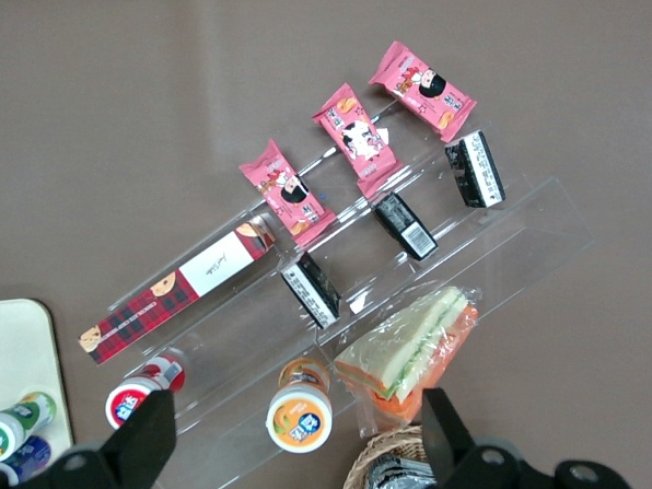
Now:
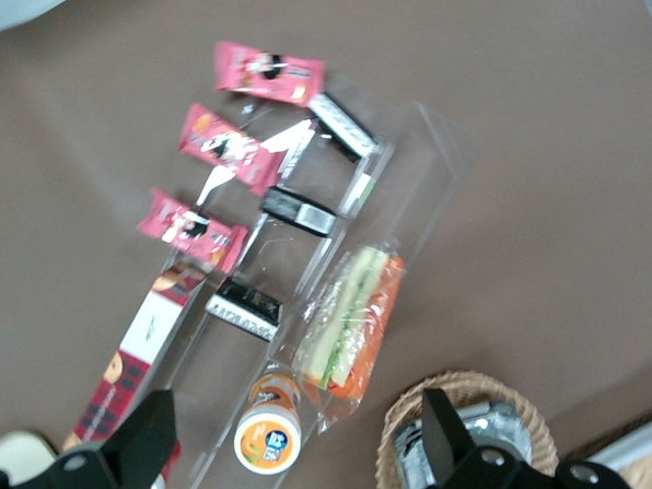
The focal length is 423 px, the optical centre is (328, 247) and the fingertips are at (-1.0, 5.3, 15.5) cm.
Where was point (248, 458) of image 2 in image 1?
[276, 428]
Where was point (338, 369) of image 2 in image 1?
[402, 386]
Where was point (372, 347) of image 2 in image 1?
[432, 379]
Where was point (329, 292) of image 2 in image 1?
[396, 310]
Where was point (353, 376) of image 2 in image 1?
[411, 398]
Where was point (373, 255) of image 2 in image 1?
[457, 296]
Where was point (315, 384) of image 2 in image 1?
[377, 391]
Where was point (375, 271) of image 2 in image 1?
[454, 312]
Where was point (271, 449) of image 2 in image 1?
[301, 428]
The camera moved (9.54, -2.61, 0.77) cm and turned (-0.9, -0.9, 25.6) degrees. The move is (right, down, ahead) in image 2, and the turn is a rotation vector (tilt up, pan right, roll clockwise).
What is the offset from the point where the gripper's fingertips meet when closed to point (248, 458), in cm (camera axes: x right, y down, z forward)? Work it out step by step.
Same point in image 1: (276, 428)
Lens distortion: small
With the camera's turn undone = (276, 428) rotated by (0.9, 0.9, -25.6) degrees = (364, 424)
Disparity in x = 364 - 248 = 116 px
Pixels from centre = 364 - 328 = 36 px
Depth = (focal length * move right - pixels from centre * move ahead) / disparity = (423 * 9.54 - 36 * 0.77) / 116 = (4035.42 - 27.72) / 116 = 4007.7 / 116 = 34.5 cm
Right of the camera: about -6.6 cm
Down from the camera: about 17.3 cm
Offset = (right, down, depth) - fingertips = (-6.6, 17.3, 34.5) - (-1.0, 5.3, 15.5) = (-5.6, 12.0, 19.0) cm
If I closed now, would that point be between the fingertips? no
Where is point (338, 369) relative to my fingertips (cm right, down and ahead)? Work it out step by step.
Same point in image 1: (402, 386)
Lens distortion: small
With the camera's turn undone = (402, 386) rotated by (0.9, 0.9, -25.6) degrees = (460, 332)
Disparity in x = 460 - 338 = 122 px
Pixels from centre = 460 - 328 = 132 px
Depth = (focal length * move right - pixels from centre * move ahead) / disparity = (423 * 9.54 - 132 * 0.77) / 122 = (4035.42 - 101.64) / 122 = 3933.78 / 122 = 32.2 cm
Right of the camera = (x - centre x) * depth / focal length = (338 - 328) * 32.2 / 423 = 0.8 cm
Down from the camera = (y - centre y) * depth / focal length = (369 - 247) * 32.2 / 423 = 9.3 cm
Offset = (right, down, depth) - fingertips = (0.8, 9.3, 32.2) - (-1.0, 5.3, 15.5) = (1.8, 4.0, 16.7) cm
If I closed now, would that point be between the fingertips? no
